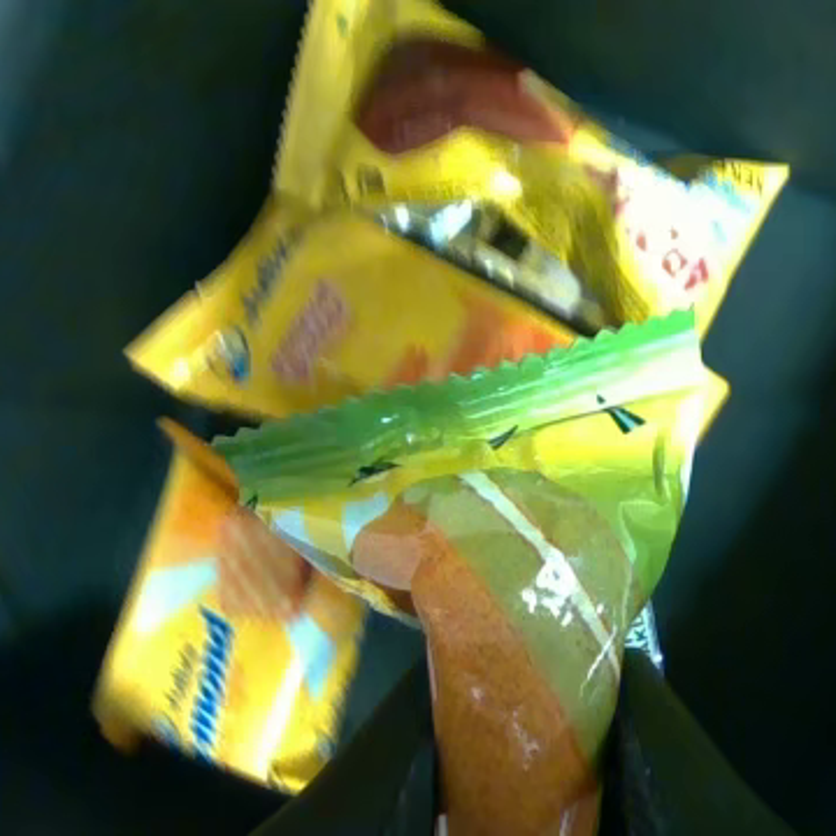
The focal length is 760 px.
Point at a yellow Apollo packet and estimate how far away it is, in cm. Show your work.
Pixel: (231, 660)
Edges: (132, 583), (357, 640)
Size in the image = √((357 − 132)² + (640 − 583)²) = 232 px
Physical size ≈ 5.2 cm
Distance = focal length × physical size / size in the image = 760 × 5.2 / 232 = 17.0 cm
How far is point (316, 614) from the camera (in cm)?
16.5
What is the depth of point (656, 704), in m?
0.07
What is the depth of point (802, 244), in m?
0.17
